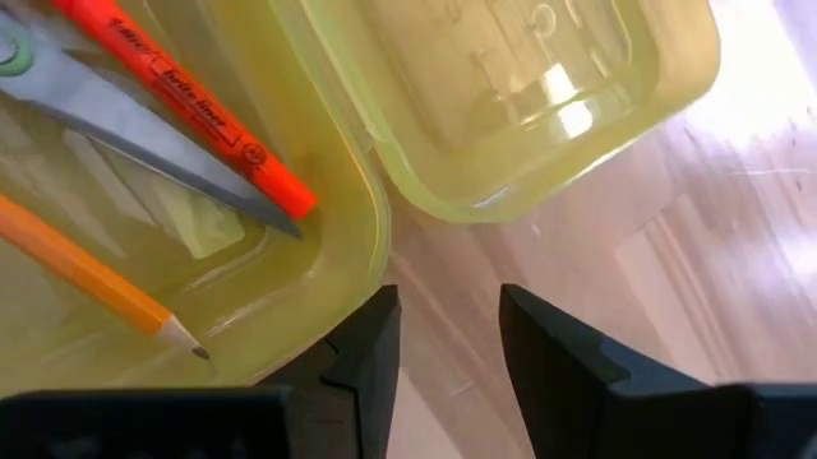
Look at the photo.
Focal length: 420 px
Input: Fingertips: closer than 7 cm to the orange pencil at (x=49, y=247)?
Output: No.
